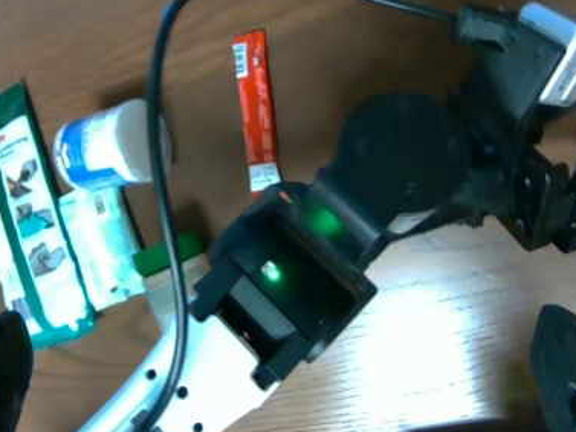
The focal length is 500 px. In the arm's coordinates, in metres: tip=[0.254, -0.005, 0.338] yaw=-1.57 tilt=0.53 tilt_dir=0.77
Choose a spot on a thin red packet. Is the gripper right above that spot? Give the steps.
Thin red packet: pixel (251, 41)
Where the gripper would land: (428, 192)
Offset right in the picture ≈ -0.161 m
Offset up in the picture ≈ 0.135 m
Picture right, in the arm's axes = (cos(yaw), sin(yaw)) = (cos(-1.57), sin(-1.57)) = (0.001, -1.000)
Picture up, in the arm's axes = (-sin(yaw), cos(yaw)) = (1.000, 0.001)
Move = offset right * picture right + offset up * picture up = -0.161 * (0.001, -1.000) + 0.135 * (1.000, 0.001) = (0.135, 0.161) m
Goal = tip + move = (0.254, -0.005) + (0.135, 0.161) = (0.389, 0.156) m
Distance to move = sqrt(0.135^2 + 0.161^2) = 0.210 m
Lined up (within 0.02 m)? 0.210 >= 0.02, so no
